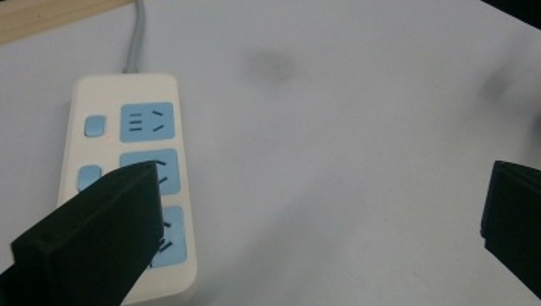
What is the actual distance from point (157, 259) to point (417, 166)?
22.0 centimetres

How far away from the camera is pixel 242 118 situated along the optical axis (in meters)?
0.29

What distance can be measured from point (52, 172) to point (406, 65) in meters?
0.35

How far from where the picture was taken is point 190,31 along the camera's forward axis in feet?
1.12

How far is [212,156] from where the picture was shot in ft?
0.85

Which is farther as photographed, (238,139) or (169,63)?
(169,63)

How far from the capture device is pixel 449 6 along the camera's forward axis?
1.523 ft

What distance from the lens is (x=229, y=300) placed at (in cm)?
20.3

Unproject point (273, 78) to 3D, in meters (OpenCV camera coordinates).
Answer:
(0.003, -0.072, 0.321)

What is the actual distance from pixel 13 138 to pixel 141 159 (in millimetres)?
106

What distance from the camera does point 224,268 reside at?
0.699ft

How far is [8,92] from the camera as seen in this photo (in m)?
0.27

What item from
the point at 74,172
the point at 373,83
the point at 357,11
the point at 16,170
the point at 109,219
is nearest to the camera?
the point at 109,219

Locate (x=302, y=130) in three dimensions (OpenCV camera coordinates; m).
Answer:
(0.028, -0.019, 0.288)

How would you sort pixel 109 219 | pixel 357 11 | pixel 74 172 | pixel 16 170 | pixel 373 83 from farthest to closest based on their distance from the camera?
pixel 357 11
pixel 373 83
pixel 16 170
pixel 74 172
pixel 109 219

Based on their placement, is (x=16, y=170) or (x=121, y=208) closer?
(x=121, y=208)

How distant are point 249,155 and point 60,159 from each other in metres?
0.13

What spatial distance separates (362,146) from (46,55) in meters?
0.28

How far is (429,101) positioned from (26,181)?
0.35 m

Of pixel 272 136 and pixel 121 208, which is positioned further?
pixel 272 136

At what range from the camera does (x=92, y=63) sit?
29.6cm

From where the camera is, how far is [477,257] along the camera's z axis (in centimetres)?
24.0

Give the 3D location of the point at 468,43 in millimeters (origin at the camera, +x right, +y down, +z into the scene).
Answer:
(258, -143, 414)
